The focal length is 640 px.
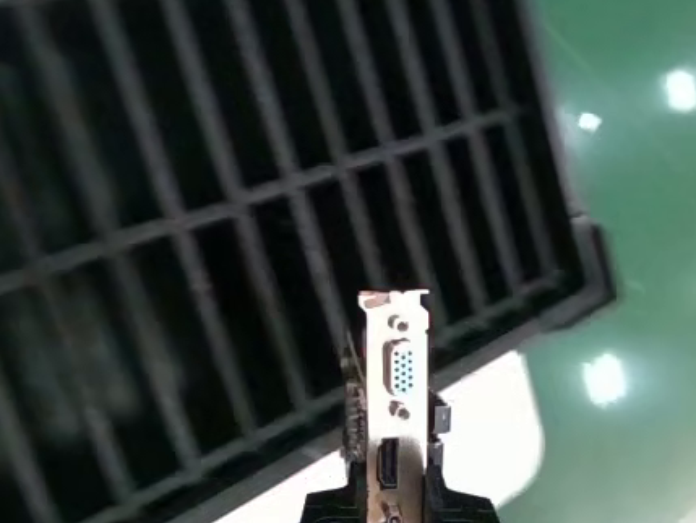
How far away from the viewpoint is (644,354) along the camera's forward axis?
902mm

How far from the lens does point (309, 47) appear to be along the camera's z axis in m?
0.422

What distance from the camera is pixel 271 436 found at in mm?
414

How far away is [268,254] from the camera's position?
420 millimetres

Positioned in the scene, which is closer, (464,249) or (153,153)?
(153,153)

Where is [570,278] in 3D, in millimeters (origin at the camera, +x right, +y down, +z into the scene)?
(185, 14, 524)

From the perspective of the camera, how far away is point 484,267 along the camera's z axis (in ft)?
1.666

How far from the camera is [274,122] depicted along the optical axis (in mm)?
413

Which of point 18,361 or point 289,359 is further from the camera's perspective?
point 289,359

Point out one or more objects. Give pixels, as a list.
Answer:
- graphics card [393, 390]

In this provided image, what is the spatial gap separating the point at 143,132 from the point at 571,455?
70.1cm

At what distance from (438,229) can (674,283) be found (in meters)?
0.610

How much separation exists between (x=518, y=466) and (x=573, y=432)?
0.163 m

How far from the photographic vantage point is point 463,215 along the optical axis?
0.497 meters

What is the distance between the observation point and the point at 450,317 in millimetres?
491

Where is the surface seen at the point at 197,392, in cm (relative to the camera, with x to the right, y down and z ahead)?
(-9.4, 8.1, 40.0)

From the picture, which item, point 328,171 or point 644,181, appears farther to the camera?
point 644,181

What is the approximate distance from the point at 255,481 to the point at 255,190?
0.585 feet
